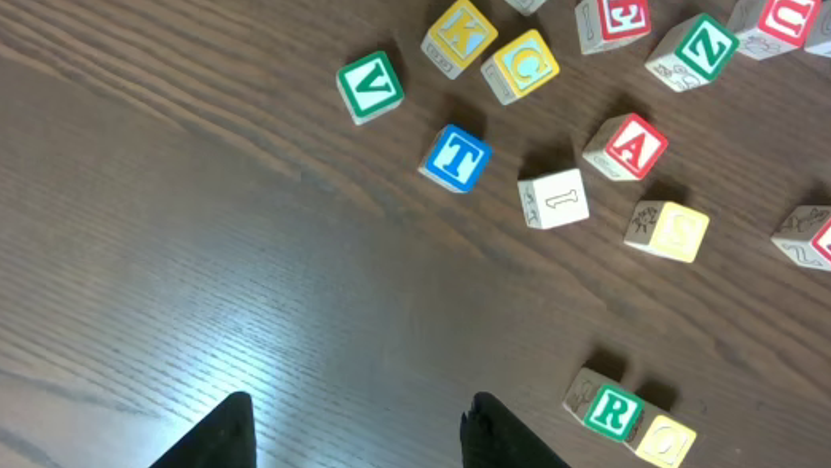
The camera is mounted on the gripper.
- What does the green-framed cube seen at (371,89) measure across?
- 3.3 centimetres
